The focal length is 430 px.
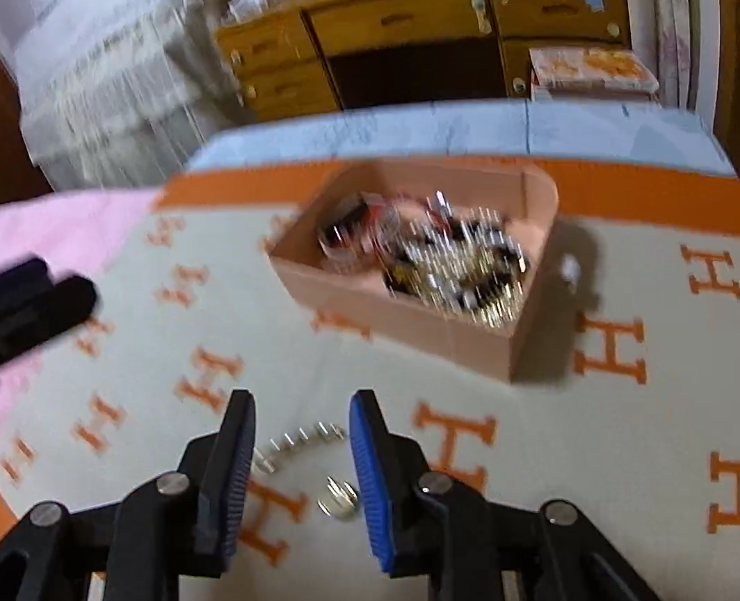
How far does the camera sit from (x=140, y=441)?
0.855ft

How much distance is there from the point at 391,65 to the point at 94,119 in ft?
4.015

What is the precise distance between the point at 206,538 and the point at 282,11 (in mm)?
1259

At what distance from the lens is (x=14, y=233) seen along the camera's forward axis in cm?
103.8

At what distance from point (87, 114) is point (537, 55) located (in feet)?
5.562

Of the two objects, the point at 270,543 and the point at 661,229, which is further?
the point at 661,229

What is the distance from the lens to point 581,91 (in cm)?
65.1

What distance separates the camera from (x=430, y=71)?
4.105 feet

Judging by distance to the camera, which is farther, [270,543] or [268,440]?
[268,440]

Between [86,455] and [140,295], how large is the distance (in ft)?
0.563

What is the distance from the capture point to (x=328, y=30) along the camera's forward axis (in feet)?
3.261

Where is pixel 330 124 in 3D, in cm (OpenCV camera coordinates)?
(-4.5, -22.0, 49.9)

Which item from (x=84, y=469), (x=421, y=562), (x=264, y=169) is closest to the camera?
(x=421, y=562)

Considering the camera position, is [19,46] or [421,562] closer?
[421,562]

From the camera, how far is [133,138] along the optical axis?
140.7 cm

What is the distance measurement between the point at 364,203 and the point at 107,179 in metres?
1.830

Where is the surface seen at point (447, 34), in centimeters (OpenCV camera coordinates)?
(22.0, -65.8, 90.7)

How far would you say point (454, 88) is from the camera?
1.257m

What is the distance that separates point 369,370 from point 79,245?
0.853 meters

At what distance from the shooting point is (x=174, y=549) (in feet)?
0.194

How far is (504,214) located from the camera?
304 millimetres

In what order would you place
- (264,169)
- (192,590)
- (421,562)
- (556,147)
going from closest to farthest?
1. (421,562)
2. (192,590)
3. (556,147)
4. (264,169)

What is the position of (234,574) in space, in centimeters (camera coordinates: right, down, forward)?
(-6.7, 15.1, 18.8)
